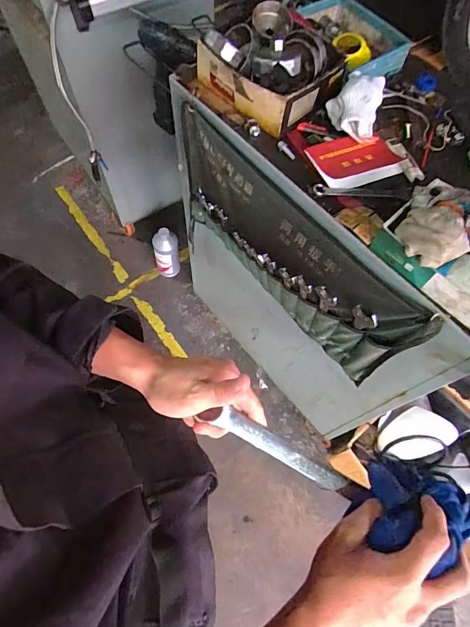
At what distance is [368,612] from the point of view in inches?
11.61

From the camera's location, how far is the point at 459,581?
299mm

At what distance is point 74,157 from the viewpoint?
1.878 m

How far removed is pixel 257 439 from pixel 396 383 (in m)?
0.435

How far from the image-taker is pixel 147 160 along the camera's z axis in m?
1.407

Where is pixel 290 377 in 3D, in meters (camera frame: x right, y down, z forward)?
(0.166, 0.192, 1.126)

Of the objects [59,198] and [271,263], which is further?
[59,198]

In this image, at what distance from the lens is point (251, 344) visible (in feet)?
4.062

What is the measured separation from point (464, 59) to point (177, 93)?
1.946 metres

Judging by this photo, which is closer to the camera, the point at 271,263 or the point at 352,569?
the point at 352,569

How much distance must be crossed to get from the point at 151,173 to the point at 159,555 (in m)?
1.367

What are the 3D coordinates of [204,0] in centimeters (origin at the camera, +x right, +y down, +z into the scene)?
(-8.6, -88.4, 106.6)

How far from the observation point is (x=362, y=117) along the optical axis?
2.026ft

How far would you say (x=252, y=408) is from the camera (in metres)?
0.364

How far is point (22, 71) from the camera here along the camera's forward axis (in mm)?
2082

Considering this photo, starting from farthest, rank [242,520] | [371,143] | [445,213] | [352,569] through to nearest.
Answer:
[242,520] → [371,143] → [445,213] → [352,569]

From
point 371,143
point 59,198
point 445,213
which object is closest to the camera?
point 445,213

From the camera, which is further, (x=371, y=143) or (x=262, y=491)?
(x=262, y=491)

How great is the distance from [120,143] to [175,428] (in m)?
1.189

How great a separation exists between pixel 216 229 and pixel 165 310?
74.1 centimetres

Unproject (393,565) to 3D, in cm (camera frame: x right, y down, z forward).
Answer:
(12.5, 19.8, 29.7)

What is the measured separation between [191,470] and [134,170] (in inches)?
50.71

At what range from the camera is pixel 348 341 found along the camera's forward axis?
68.3cm
